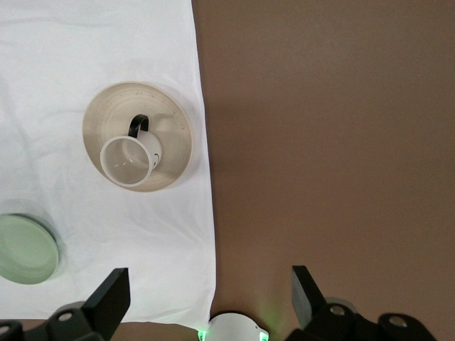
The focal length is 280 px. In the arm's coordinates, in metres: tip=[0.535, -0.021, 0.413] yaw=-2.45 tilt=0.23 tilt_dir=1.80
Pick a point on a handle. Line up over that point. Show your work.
Handle: at (141, 120)
Going straight down, the gripper lands at: (243, 135)
Gap right in the picture ≈ -0.184 m
Gap up in the picture ≈ 0.039 m
Picture right, in the arm's axes = (cos(yaw), sin(yaw)) = (cos(-2.45), sin(-2.45)) = (-0.770, -0.638)
Picture up, in the arm's axes = (-sin(yaw), cos(yaw)) = (0.638, -0.770)
Move = gap right × picture right + gap up × picture up = -0.184 × (-0.770, -0.638) + 0.039 × (0.638, -0.770) = (0.167, 0.087) m
Target = tip + move = (0.535, -0.021) + (0.167, 0.087) = (0.702, 0.066) m
Distance to move = √(0.167² + 0.087²) = 0.188 m
Lined up before moving (within 0.02 m)? 0.188 ≥ 0.02, so no
